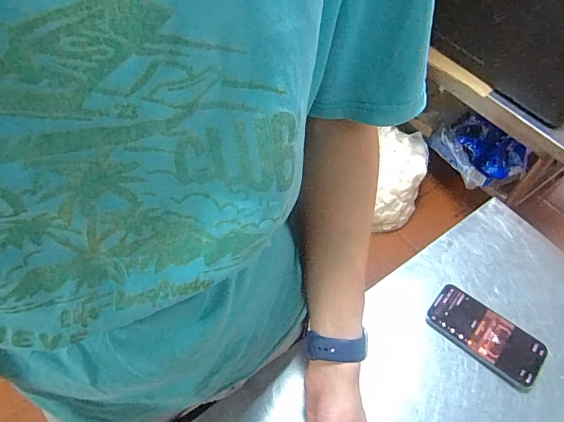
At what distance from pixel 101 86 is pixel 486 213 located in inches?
24.71

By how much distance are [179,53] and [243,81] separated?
0.034m

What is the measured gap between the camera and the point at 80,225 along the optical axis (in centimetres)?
20.1

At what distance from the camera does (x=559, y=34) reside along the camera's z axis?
3.158ft

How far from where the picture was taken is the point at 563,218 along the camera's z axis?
5.478ft

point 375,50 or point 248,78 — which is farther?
point 375,50

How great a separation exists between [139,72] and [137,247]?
0.103 meters

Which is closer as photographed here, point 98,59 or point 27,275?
point 98,59

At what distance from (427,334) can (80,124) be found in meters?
0.490

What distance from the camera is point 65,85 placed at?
162 mm

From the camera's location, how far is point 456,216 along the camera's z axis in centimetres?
160.5

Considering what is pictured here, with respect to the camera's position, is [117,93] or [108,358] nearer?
[117,93]

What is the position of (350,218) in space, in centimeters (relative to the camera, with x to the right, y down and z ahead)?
(6.2, 0.7, 36.2)

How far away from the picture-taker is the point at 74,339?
0.238 meters

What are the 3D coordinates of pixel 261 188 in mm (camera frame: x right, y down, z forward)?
(-12, -13, 229)

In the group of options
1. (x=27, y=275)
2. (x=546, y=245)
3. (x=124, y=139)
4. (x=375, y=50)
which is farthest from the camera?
(x=546, y=245)

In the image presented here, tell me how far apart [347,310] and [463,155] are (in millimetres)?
1261

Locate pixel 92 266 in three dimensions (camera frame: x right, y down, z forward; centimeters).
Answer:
(-10.6, 3.1, 22.5)

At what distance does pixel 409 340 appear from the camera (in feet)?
1.711

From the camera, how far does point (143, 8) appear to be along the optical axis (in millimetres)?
148

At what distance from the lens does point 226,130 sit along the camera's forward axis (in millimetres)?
204

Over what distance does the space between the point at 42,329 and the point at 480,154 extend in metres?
1.493

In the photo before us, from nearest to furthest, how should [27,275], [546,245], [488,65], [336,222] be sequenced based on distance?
[27,275]
[336,222]
[546,245]
[488,65]
